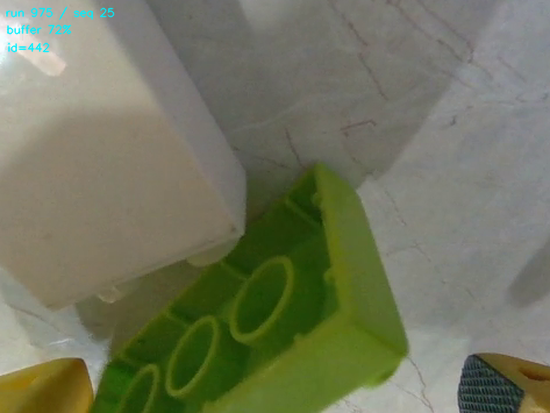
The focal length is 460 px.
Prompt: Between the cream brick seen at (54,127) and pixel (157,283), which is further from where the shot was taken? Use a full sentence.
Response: Between pixel (157,283) and the cream brick seen at (54,127), the greater distance from the camera belongs to pixel (157,283).

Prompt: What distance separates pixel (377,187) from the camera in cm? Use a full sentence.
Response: The photo places pixel (377,187) at a depth of 7.2 cm.

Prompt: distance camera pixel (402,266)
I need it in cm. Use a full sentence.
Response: Pixel (402,266) appears at a camera distance of 8.2 cm.

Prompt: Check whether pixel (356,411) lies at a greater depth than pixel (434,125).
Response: yep

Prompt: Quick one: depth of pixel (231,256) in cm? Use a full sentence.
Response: Pixel (231,256) sits 7.4 cm from the camera.

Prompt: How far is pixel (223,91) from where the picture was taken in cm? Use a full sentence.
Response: The camera sees pixel (223,91) at a depth of 6.3 cm.

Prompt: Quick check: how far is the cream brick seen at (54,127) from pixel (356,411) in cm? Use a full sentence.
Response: Between the cream brick seen at (54,127) and pixel (356,411), the distance is 9.2 cm.

